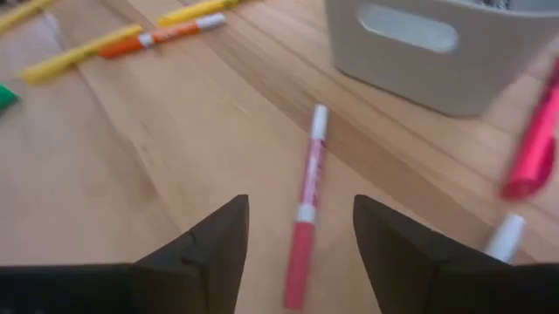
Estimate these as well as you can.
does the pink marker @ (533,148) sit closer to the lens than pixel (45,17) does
Yes.

